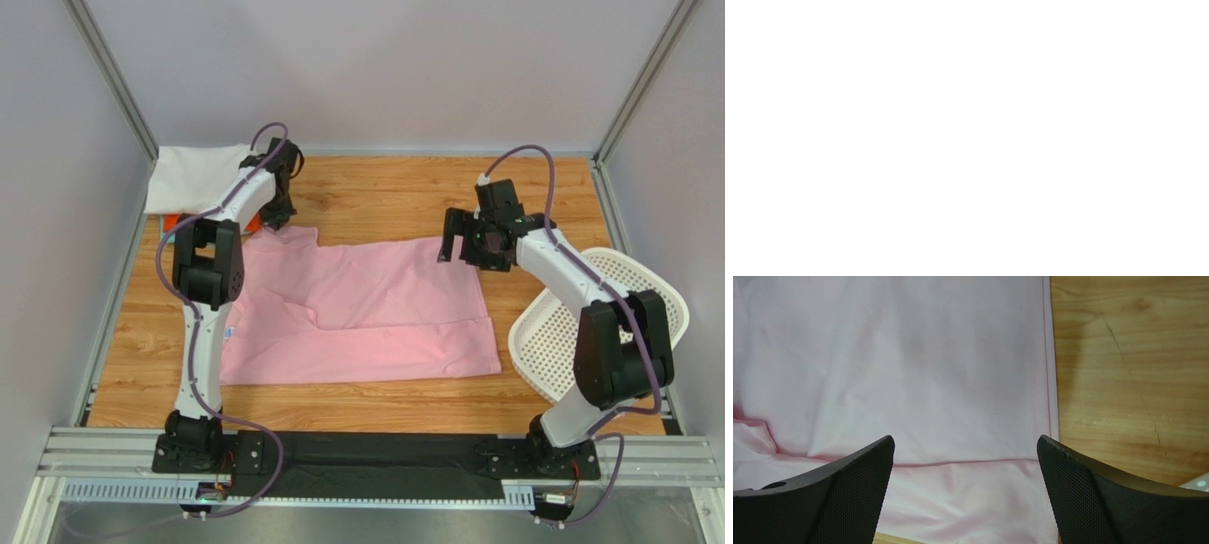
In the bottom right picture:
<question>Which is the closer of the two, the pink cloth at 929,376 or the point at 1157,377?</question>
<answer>The point at 1157,377 is nearer.</answer>
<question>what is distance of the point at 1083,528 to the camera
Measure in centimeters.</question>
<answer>9.0 centimeters from the camera.</answer>
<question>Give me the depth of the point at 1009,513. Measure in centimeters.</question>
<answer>26.5 centimeters.</answer>
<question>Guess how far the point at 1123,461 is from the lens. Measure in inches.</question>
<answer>8.3 inches.</answer>
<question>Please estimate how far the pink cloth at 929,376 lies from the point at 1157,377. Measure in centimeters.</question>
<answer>approx 18.9 centimeters</answer>
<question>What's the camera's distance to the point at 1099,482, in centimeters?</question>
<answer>About 7.9 centimeters from the camera.</answer>
